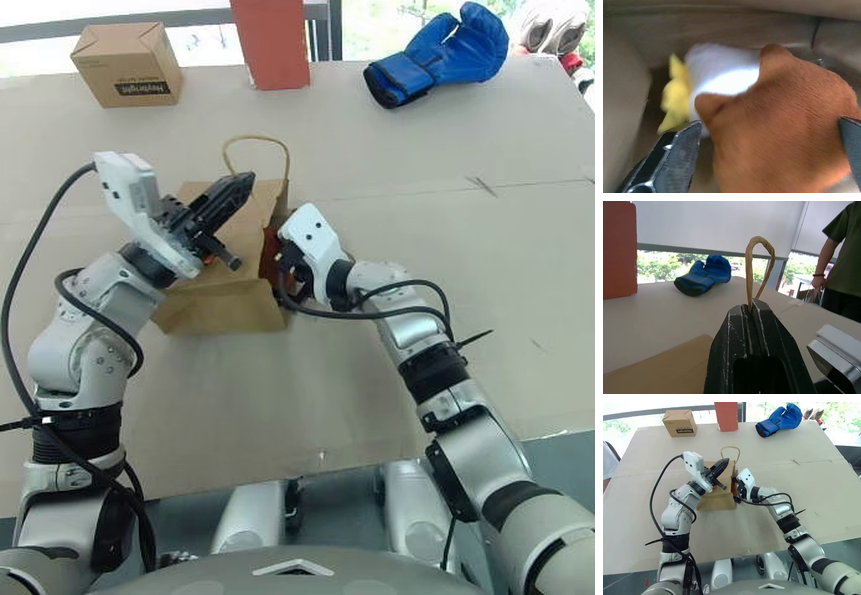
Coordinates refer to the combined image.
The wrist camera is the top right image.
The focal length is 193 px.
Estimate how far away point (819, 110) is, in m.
0.101
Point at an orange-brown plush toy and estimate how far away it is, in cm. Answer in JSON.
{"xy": [786, 147], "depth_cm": 10.1}
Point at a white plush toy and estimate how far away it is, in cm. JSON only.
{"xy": [722, 72], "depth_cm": 14.4}
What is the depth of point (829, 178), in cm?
9.7
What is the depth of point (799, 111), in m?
0.101
